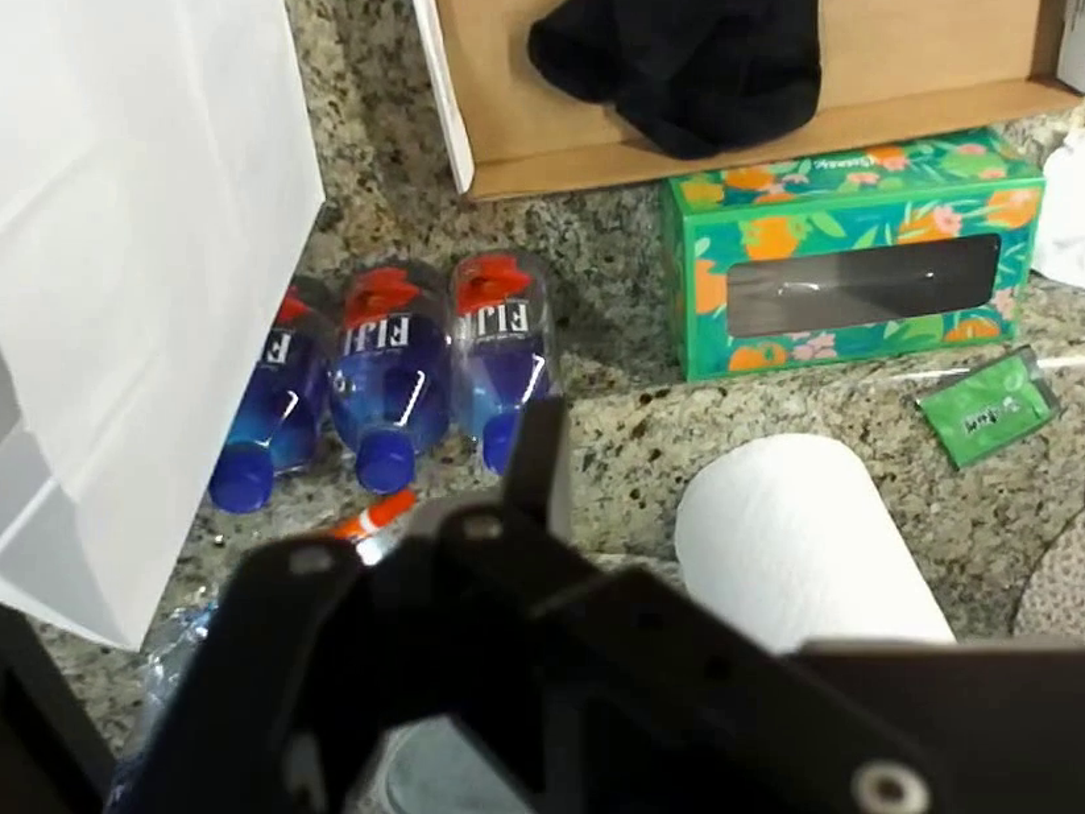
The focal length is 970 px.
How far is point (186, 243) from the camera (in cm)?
38.5
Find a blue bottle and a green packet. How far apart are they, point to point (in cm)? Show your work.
Blue bottle: pixel (390, 396), depth ≈ 54.5 cm
Green packet: pixel (994, 407), depth ≈ 64.6 cm
Gap across the image ≈ 37.6 cm
Depth gap = 64.6 − 54.5 = 10.1 cm
Distance = √(gap across the image² + depth gap²) = √(37.6² + 10.1²) = 38.9 cm
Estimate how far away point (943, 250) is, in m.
0.601
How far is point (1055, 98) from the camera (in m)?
0.624
